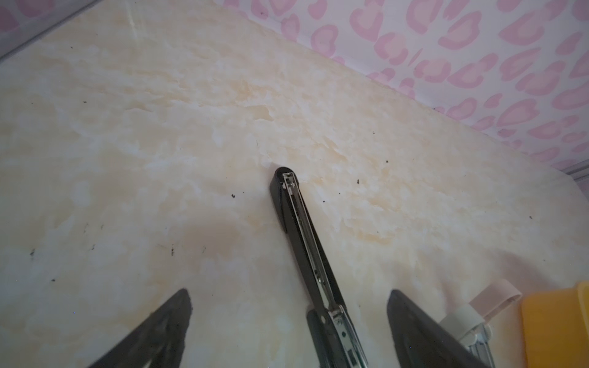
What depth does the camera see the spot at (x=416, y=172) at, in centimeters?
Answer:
Approx. 35.2 cm
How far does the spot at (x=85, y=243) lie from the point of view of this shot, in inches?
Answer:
Approx. 6.6 in
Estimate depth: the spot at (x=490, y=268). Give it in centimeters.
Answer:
Approx. 30.4 cm
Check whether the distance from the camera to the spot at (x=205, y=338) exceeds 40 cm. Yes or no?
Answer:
No
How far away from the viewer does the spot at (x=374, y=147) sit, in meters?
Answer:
Approx. 0.346 m
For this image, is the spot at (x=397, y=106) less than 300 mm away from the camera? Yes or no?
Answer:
No
